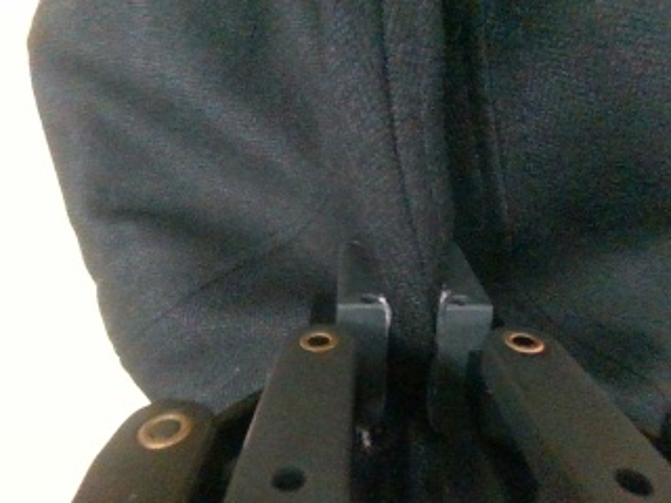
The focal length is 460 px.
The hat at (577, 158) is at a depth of 13 cm.
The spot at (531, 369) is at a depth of 7 cm.
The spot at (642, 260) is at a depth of 13 cm.
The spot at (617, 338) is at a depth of 12 cm.
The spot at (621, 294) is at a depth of 13 cm.
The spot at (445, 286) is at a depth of 8 cm.
